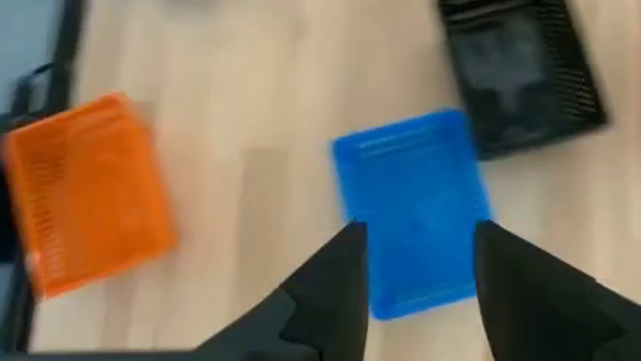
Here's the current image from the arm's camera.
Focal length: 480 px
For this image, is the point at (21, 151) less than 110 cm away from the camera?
yep

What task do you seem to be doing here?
I seem to be moving my open gripper over a table to handle or sort some plastic baskets.

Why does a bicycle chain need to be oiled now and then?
Oil cuts friction and wear between the chain's moving parts and helps keep rust away.

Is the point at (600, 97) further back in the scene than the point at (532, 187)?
nope

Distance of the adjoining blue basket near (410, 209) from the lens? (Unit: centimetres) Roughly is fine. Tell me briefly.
Along the camera's viewing axis, the adjoining blue basket near (410, 209) is 45 cm out.

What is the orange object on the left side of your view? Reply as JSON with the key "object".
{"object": "plastic basket"}

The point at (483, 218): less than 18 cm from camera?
nope

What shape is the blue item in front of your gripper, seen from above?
Rectangular with rounded corners

